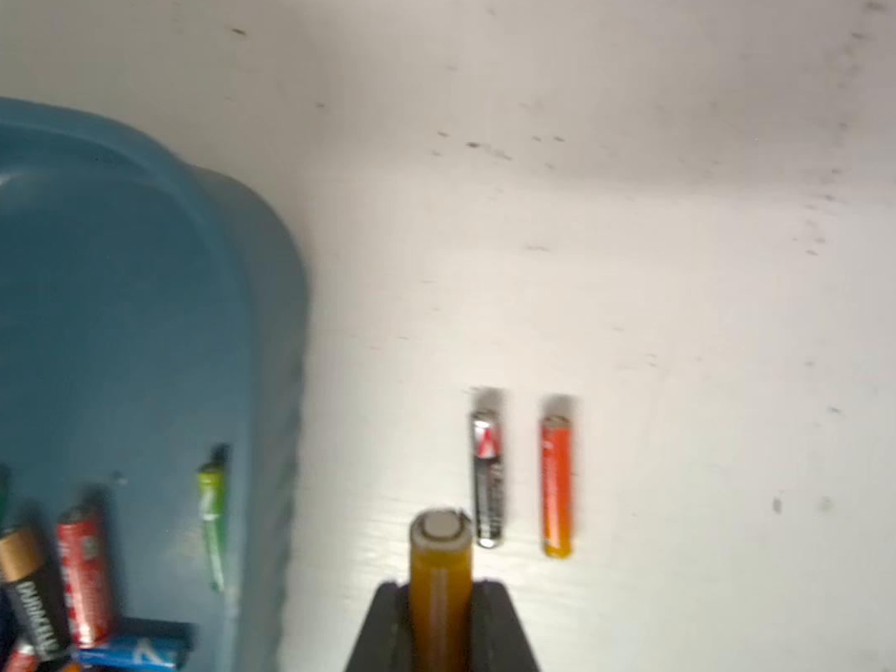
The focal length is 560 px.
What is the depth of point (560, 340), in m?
0.182
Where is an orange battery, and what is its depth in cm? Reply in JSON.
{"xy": [556, 487], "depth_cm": 18.2}
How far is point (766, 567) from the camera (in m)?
0.182
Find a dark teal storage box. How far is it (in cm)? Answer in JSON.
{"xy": [107, 279], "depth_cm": 20.4}
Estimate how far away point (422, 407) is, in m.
0.193
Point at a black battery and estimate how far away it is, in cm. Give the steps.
Pixel: (487, 479)
Opposite edges: (484, 409), (491, 546)
Apparent size = √((491 - 484)² + (546 - 409)²) = 137 px
True size ≈ 4.4 cm
Distance = focal length × true size / apparent size = 560 × 4.4 / 137 = 18.0 cm
